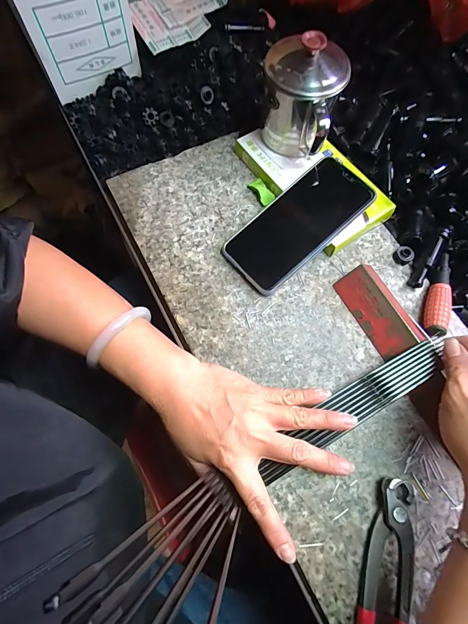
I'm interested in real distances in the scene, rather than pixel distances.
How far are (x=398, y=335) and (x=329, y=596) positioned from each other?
0.728 feet

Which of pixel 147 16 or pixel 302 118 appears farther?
pixel 147 16

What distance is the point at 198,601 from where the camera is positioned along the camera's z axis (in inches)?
15.35

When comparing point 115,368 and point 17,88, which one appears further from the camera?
point 17,88

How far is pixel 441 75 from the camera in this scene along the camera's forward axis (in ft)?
1.258

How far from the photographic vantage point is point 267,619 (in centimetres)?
41.5

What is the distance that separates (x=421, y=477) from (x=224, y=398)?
0.187 meters

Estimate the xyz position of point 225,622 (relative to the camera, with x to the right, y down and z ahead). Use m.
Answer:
(-0.009, 0.356, 0.377)

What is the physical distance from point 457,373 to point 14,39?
95.9 centimetres

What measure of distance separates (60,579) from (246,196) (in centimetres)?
37.7

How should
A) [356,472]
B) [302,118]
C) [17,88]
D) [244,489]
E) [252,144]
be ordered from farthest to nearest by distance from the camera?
[17,88] > [252,144] > [302,118] > [356,472] > [244,489]

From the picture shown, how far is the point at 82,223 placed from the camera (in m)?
1.198

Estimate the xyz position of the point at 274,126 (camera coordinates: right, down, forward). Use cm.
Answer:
(4.5, -20.8, 36.9)

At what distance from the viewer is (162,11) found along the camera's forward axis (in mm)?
417

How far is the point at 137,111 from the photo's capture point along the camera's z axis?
0.411m

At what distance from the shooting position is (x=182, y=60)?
1.385 ft

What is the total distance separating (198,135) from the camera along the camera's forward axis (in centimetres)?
41.0

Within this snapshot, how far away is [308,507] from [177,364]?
0.532 feet

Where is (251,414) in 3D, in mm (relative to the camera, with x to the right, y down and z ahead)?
(14, 83, 265)

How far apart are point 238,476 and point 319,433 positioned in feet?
0.264

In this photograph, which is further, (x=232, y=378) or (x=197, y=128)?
(x=197, y=128)

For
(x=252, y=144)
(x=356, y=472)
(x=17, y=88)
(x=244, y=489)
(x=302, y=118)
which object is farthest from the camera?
(x=17, y=88)

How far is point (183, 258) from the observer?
0.351 meters
